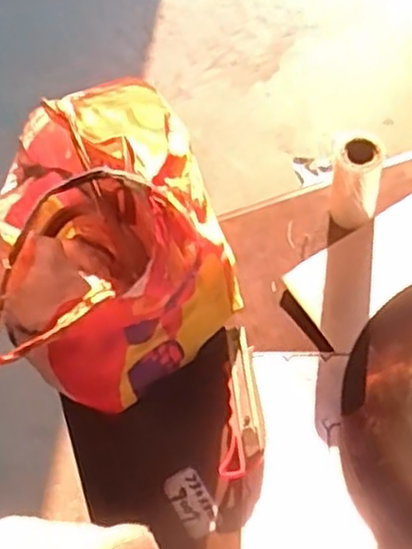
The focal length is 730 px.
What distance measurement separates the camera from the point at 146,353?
2.106ft

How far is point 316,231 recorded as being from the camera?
0.783 m

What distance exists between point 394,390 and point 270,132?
1.191 metres

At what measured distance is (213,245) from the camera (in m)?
0.620

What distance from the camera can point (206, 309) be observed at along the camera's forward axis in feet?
2.165

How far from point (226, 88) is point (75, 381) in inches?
55.85

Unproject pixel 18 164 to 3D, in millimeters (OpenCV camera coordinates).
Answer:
(-154, -90, 611)

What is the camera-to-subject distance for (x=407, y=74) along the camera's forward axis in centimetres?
182.5

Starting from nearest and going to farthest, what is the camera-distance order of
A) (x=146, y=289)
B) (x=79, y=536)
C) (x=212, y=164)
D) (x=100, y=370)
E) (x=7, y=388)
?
(x=79, y=536)
(x=146, y=289)
(x=100, y=370)
(x=7, y=388)
(x=212, y=164)

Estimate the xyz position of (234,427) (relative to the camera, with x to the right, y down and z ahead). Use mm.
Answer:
(27, 143, 674)

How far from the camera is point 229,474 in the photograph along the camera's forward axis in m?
0.652

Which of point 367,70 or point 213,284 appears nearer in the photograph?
point 213,284

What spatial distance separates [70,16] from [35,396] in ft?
3.243

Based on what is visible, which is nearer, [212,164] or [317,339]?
[317,339]

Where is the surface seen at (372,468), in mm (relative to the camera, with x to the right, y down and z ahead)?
(154, 180, 658)

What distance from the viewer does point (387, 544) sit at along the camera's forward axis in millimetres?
627

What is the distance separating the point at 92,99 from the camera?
0.586m

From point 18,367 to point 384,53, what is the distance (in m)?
1.170

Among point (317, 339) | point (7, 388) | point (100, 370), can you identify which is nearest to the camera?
point (100, 370)

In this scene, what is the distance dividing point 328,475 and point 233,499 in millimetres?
91

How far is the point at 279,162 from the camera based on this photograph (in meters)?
1.748

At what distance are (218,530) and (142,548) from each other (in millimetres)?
286
